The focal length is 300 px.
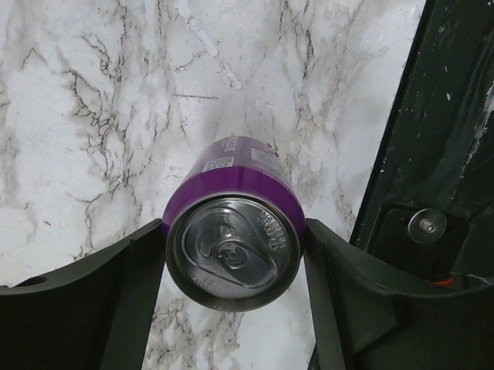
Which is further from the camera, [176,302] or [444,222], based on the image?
[176,302]

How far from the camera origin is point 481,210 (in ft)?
0.768

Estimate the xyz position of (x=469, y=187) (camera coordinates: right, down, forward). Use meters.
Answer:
(0.168, -0.001, 0.229)

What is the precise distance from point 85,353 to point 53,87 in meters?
0.199

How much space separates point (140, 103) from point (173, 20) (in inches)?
2.33

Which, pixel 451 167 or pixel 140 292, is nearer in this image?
pixel 140 292

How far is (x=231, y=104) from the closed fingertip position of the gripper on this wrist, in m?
0.101

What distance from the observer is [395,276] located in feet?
0.256

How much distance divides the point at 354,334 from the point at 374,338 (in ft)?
0.040

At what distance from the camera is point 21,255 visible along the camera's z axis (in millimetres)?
248

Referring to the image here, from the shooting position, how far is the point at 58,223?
0.785ft

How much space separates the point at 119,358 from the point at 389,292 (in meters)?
0.080

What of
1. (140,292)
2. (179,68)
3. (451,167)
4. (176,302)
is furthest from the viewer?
(176,302)

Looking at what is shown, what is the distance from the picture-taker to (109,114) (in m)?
0.214

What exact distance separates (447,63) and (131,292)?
23.8 centimetres

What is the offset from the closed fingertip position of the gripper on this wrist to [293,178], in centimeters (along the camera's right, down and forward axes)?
(4.0, -2.6, 8.1)

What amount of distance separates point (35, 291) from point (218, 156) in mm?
93

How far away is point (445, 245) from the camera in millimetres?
245

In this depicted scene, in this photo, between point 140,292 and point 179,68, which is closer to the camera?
point 140,292

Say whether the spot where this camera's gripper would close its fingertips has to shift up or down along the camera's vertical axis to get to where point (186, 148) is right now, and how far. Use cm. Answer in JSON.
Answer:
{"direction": "up", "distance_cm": 4.8}

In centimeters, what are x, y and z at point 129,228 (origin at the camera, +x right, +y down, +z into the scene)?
(-9.6, 3.2, 24.1)

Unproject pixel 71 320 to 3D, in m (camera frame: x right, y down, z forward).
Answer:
(-0.039, 0.029, 0.066)

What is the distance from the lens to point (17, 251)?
24.7cm

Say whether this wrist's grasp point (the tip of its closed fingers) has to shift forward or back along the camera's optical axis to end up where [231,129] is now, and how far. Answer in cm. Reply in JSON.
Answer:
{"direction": "forward", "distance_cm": 6.9}

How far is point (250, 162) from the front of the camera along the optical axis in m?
0.133

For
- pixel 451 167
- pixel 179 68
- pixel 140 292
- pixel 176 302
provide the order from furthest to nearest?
pixel 176 302, pixel 451 167, pixel 179 68, pixel 140 292

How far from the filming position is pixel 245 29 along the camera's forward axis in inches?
7.80
